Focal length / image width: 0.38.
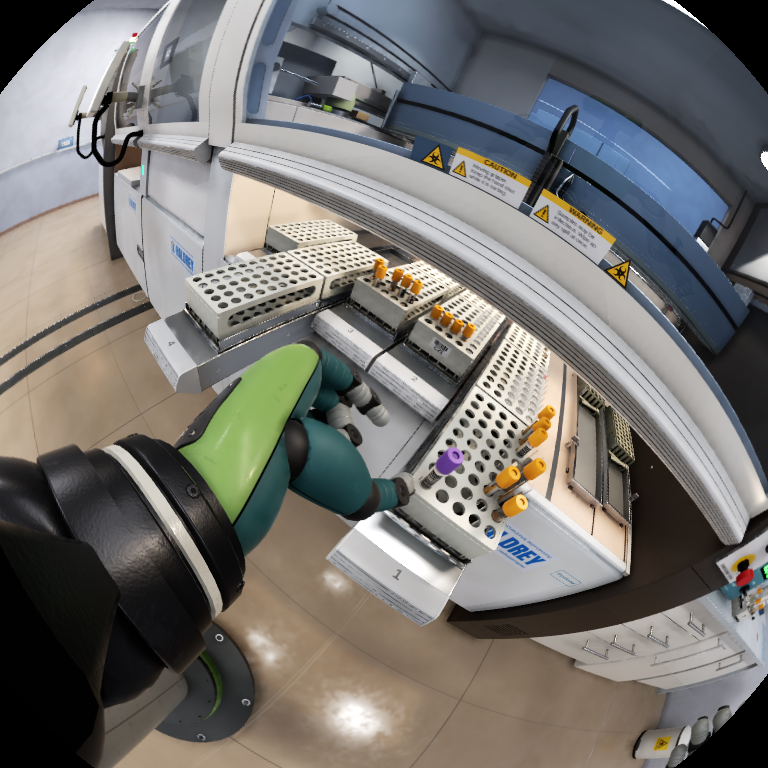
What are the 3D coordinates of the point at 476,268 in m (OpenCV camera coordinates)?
(0.098, -0.122, 0.279)

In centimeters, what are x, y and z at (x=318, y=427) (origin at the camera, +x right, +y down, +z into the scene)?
(-2.3, 1.6, 10.1)

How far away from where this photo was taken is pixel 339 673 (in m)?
0.625

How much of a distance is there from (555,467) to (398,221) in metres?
0.536

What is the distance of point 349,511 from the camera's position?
113mm

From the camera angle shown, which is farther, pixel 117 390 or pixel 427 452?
pixel 117 390

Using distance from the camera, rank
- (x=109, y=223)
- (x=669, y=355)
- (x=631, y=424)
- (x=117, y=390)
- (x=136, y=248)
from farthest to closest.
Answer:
(x=109, y=223), (x=136, y=248), (x=117, y=390), (x=631, y=424), (x=669, y=355)

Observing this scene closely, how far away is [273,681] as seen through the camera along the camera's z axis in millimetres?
534

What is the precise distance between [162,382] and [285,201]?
1.056m

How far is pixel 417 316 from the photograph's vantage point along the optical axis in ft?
1.753

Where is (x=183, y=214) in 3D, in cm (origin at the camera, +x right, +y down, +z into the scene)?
(-65.1, -55.0, 66.9)

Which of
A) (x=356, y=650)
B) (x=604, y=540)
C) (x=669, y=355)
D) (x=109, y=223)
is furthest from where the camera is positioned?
(x=109, y=223)

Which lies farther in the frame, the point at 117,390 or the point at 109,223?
the point at 109,223

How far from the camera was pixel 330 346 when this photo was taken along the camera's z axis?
1.780 ft

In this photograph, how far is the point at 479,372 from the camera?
492mm

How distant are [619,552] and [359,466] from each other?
677 mm

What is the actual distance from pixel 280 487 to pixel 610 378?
1.047 ft

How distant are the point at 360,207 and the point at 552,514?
57.7 cm

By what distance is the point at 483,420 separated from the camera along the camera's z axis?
34.6 cm

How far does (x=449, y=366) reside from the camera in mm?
460

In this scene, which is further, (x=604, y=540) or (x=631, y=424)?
(x=604, y=540)

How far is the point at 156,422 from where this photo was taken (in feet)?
3.249

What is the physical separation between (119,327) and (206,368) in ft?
5.300
